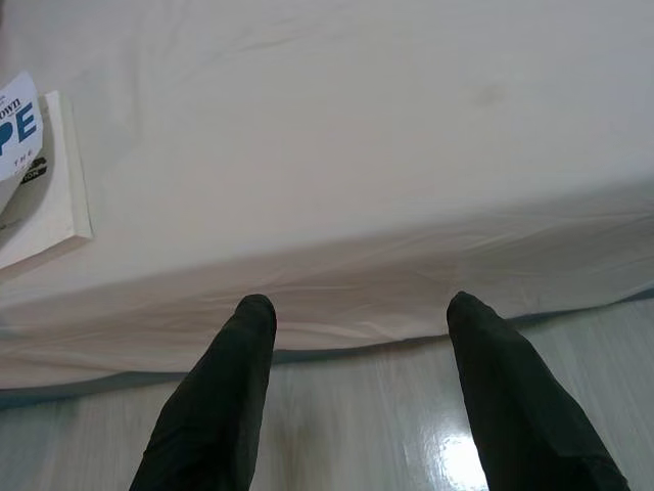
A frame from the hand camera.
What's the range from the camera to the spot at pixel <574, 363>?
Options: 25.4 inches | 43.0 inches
25.4 inches

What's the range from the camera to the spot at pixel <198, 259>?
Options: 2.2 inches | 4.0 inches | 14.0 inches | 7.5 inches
14.0 inches

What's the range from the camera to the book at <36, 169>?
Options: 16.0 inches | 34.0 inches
16.0 inches

